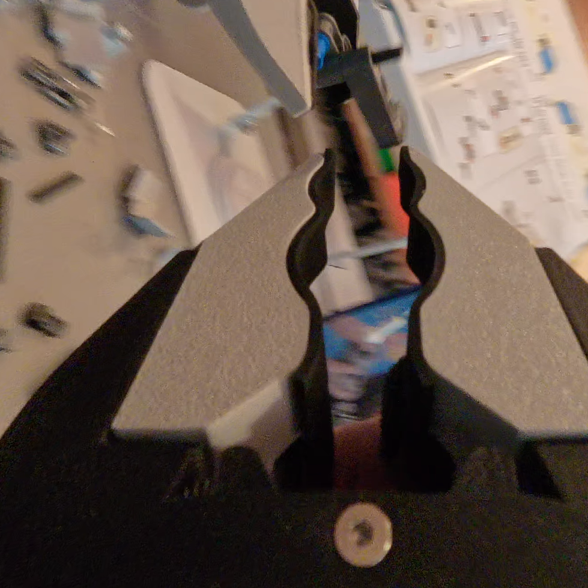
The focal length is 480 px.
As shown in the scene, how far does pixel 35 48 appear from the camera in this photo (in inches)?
10.36

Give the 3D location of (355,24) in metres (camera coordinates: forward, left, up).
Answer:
(0.118, -0.017, 0.073)

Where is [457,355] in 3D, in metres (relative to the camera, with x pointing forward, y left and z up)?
(0.073, -0.025, -0.008)

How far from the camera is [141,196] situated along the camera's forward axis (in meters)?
0.294

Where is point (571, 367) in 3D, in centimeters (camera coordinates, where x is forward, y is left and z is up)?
(6.9, -4.1, -1.0)

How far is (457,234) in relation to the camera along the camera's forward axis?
9.3 cm

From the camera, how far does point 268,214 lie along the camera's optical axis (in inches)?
4.08

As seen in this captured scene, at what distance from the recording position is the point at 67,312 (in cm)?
24.7

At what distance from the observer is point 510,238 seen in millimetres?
91

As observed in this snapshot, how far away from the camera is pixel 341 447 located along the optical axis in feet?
0.334

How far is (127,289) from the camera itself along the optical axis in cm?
28.3

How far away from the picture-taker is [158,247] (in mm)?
317
